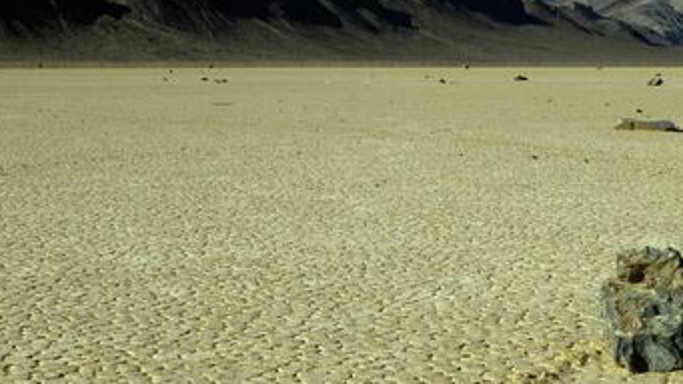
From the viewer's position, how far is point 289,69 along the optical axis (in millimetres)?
72825

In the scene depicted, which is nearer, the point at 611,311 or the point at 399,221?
the point at 611,311

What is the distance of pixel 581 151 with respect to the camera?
1912 centimetres

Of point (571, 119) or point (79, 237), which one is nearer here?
point (79, 237)

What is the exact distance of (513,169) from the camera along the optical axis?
16.6 metres

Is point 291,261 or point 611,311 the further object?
point 291,261

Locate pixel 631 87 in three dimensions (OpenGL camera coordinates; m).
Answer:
(8.74, 3.16, -45.22)

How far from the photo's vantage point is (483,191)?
1426cm

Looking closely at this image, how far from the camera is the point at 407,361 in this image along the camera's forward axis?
6.99 meters

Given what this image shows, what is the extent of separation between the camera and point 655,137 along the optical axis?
21.7m

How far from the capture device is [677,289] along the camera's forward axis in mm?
6889

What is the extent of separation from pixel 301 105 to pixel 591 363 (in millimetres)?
25630

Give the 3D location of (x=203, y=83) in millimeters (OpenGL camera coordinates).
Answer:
(-4354, 3438, -47604)

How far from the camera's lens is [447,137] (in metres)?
21.9

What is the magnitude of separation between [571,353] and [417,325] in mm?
1041

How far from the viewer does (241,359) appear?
23.1ft

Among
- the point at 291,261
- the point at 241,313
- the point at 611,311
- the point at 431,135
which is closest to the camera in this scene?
the point at 611,311

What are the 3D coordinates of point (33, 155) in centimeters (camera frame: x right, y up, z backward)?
(-380, 46, -1861)

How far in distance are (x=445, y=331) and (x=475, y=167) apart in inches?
365

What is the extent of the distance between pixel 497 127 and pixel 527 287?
15.7 meters

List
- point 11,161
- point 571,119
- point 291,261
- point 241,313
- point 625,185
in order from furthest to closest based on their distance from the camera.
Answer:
1. point 571,119
2. point 11,161
3. point 625,185
4. point 291,261
5. point 241,313

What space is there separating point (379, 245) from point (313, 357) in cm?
362

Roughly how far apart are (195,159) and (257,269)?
27.8 ft
